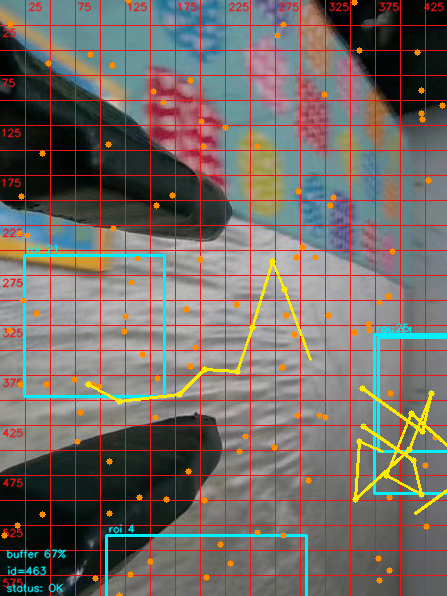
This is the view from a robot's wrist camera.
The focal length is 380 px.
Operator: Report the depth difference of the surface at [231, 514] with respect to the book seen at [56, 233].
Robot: Around 0.202 m deeper.
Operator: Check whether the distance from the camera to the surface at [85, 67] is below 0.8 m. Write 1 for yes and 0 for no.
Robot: 1
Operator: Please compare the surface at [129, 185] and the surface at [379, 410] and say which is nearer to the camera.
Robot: The surface at [129, 185] is nearer the lens.
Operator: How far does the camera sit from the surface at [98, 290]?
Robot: It's roughly 0.366 m from the lens.
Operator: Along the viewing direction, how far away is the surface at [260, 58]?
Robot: Roughly 0.586 m from the viewpoint.
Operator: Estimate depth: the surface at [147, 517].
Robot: Looks like 0.065 m.
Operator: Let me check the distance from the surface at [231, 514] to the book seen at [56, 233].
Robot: Estimated: 0.438 m.
